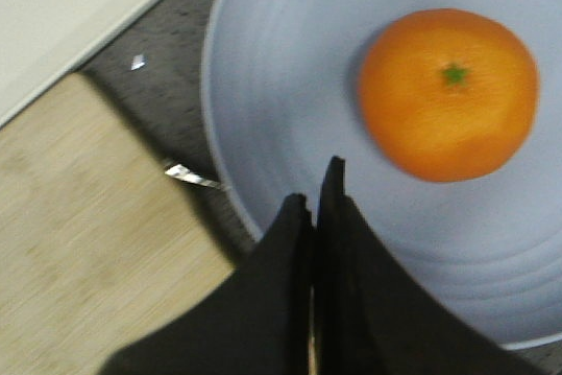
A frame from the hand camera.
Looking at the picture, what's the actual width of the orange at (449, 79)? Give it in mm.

About 68 millimeters.

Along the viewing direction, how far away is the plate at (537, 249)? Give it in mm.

About 231 millimeters.

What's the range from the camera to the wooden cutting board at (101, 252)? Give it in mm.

About 232 millimeters.

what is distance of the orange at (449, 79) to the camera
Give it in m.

About 0.192 meters.

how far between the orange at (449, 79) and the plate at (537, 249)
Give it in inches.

About 3.8 inches.

